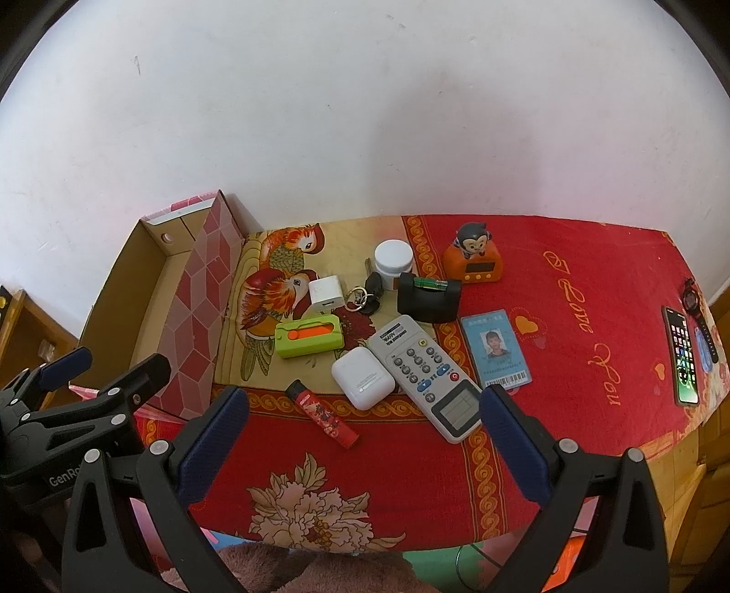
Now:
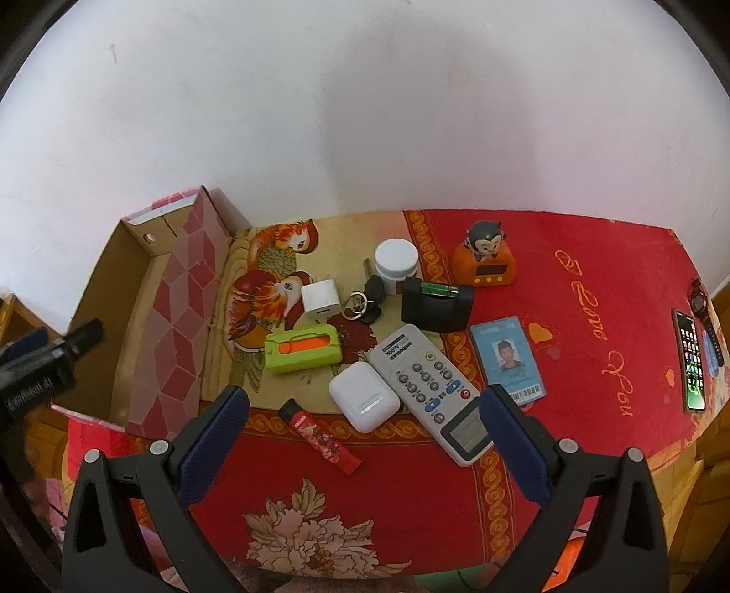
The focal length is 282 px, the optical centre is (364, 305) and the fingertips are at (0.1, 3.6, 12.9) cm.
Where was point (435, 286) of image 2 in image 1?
[427, 281]
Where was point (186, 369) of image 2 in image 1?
[202, 353]
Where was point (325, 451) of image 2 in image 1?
[326, 426]
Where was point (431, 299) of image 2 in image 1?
[424, 291]
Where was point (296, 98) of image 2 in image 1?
[304, 114]
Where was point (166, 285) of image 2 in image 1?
[188, 276]
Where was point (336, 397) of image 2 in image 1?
[337, 378]
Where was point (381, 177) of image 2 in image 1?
[381, 185]
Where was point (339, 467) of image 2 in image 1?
[339, 442]
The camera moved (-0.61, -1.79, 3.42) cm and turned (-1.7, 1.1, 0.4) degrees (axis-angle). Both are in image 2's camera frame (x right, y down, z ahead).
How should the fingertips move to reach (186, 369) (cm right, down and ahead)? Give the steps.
Same point in image 1: (202, 353)
Lens distortion: too large to triangulate
Depth by eye ≈ 24.2 cm
Right of the camera ≈ -18.3 cm
Down from the camera ≈ 6.5 cm
Offset = (right, down, depth) - fingertips = (-18.3, 6.5, 24.2) - (0.1, 3.6, 12.9) = (-18.4, 2.9, 11.3) cm
Between the fingers? no
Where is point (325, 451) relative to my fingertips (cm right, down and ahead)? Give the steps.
Same point in image 1: (326, 426)
Lens distortion: too large to triangulate
Depth by eye ≈ 22.0 cm
Right of the camera ≈ -3.4 cm
Down from the camera ≈ 12.6 cm
Offset = (right, down, depth) - fingertips = (-3.4, 12.6, 22.0) - (0.1, 3.6, 12.9) = (-3.5, 9.0, 9.1) cm
Between the fingers? no
